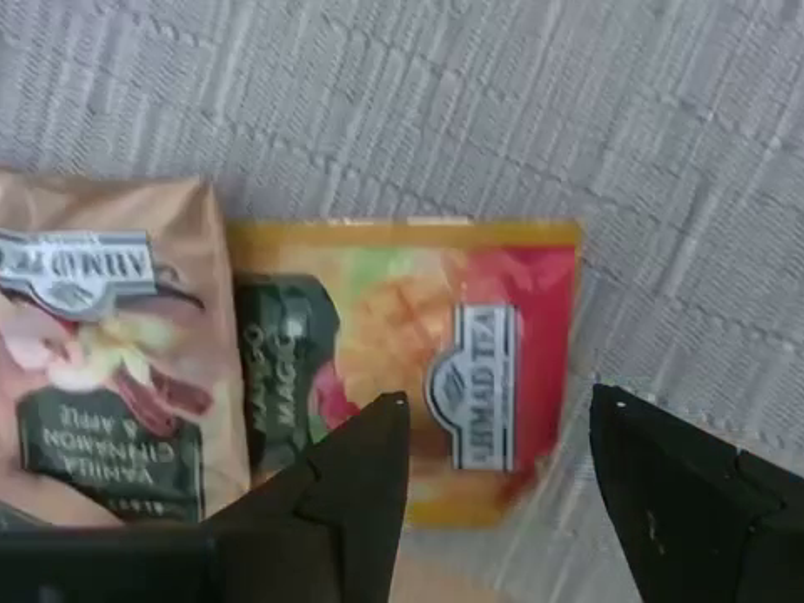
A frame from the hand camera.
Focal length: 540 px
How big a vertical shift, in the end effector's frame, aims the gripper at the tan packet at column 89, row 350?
up: 0.9 cm
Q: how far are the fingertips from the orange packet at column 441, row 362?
1.3 cm
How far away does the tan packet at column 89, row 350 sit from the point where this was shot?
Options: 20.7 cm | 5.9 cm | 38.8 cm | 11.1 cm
11.1 cm
